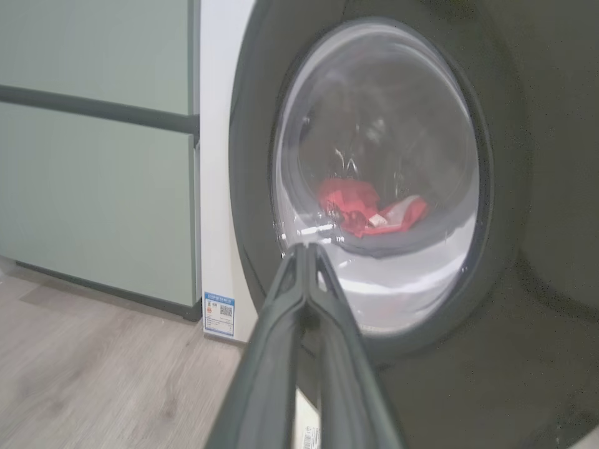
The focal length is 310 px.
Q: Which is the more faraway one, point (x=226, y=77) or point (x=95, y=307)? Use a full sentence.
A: Of point (x=226, y=77) and point (x=95, y=307), the one sitting further away is point (x=95, y=307).
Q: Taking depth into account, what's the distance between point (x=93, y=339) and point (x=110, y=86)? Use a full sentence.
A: Going straight from point (x=93, y=339) to point (x=110, y=86) covers 57.1 cm.
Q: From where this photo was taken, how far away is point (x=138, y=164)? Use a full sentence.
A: In camera coordinates, point (x=138, y=164) has a depth of 59.7 cm.
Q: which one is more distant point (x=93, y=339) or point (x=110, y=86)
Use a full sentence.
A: When point (x=93, y=339) and point (x=110, y=86) are compared by camera distance, the farther is point (x=93, y=339).
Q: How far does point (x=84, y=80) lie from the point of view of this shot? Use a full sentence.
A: Point (x=84, y=80) has a depth from the camera of 55.2 cm.
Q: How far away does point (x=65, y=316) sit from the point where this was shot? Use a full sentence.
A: Point (x=65, y=316) lies at roughly 78.3 cm from the camera.
